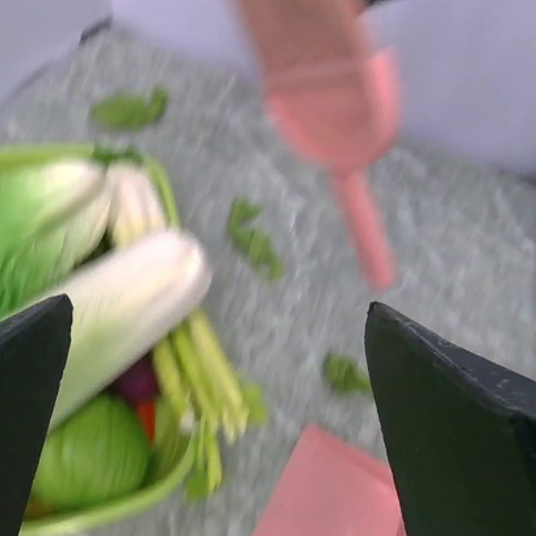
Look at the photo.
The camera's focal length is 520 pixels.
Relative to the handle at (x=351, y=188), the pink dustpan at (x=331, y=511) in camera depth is farther.
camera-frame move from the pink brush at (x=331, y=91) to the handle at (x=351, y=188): 1.6 cm to the right, 4.3 cm down and 3.2 cm forward
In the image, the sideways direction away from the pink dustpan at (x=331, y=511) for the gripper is left.
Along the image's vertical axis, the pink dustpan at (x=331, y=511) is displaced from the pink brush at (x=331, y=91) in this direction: down.
